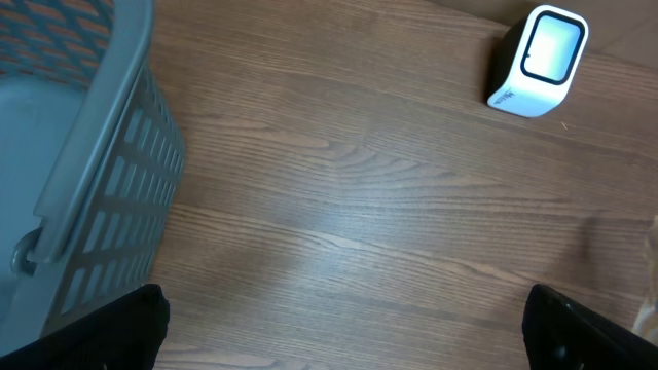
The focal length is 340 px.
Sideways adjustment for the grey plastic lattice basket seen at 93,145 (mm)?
The left/right gap between the gripper fingers and the grey plastic lattice basket seen at 93,145 measures 114 mm to the left.
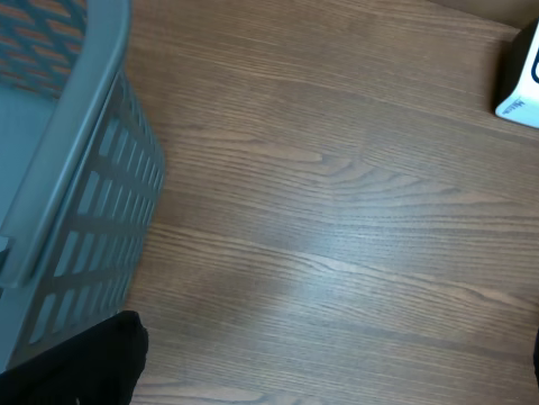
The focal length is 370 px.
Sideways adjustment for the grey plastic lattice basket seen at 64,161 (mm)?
The left/right gap between the gripper fingers and the grey plastic lattice basket seen at 64,161 measures 114 mm to the left.
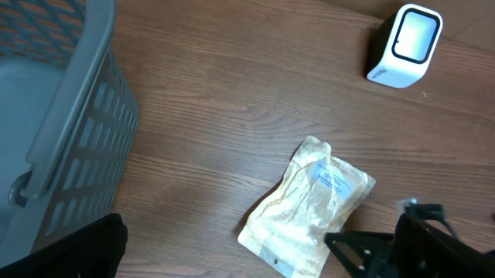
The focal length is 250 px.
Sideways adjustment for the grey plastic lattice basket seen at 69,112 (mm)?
The left/right gap between the gripper fingers and the grey plastic lattice basket seen at 69,112 measures 114 mm to the left.
